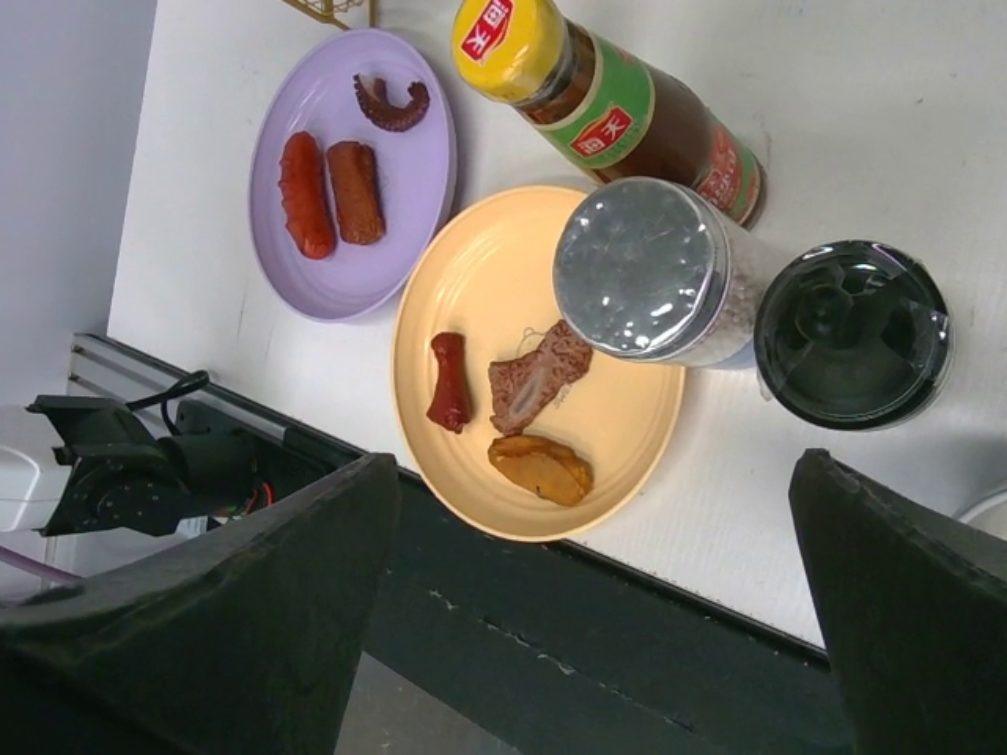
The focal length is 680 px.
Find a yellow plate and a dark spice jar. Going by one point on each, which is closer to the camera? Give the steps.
Yellow plate: at (480, 282), depth ~ 42.2 cm
Dark spice jar: at (620, 117), depth ~ 22.4 cm
Comparison: 22.4 < 42.2
Closer to the camera: dark spice jar
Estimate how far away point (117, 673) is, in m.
0.063
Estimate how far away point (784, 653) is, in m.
0.338
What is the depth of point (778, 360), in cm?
22.6
